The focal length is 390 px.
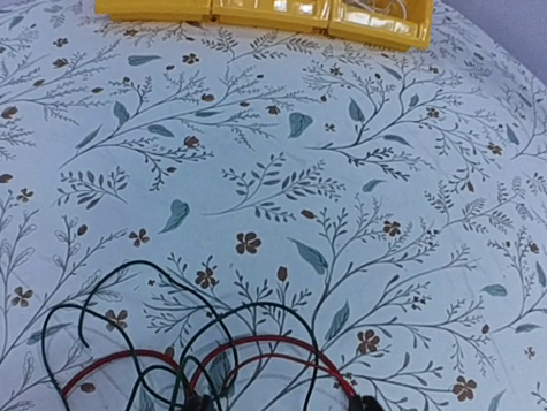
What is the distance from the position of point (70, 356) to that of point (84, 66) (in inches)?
10.21

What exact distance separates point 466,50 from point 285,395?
19.93 inches

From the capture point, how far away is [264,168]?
0.283 meters

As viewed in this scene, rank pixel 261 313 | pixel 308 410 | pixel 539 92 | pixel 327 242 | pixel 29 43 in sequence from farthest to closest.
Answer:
pixel 539 92 > pixel 29 43 > pixel 327 242 > pixel 261 313 > pixel 308 410

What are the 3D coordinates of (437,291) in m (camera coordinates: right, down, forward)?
(0.111, 0.059, 0.248)

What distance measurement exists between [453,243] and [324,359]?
139 mm

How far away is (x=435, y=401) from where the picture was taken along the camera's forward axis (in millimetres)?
203

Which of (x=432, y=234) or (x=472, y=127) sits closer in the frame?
(x=432, y=234)

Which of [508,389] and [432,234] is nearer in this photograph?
[508,389]

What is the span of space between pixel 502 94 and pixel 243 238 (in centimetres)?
39.5

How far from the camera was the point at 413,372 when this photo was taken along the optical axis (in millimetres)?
212

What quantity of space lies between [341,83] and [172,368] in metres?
0.292

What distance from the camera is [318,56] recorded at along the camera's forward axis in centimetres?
38.3

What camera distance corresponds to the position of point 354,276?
24.4 centimetres

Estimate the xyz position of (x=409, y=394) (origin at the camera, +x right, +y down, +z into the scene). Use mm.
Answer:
(80, 111, 204)

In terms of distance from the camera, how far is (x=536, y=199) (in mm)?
325

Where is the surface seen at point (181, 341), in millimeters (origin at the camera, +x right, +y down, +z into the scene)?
(-51, 74, 202)

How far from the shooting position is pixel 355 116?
1.104ft

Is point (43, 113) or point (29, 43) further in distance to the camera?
point (29, 43)

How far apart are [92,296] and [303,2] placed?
0.331 metres

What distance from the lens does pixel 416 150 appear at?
0.327 metres

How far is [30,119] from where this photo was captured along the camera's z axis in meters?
0.274

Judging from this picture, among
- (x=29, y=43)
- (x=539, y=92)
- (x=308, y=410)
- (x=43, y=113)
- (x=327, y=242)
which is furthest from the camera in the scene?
(x=539, y=92)
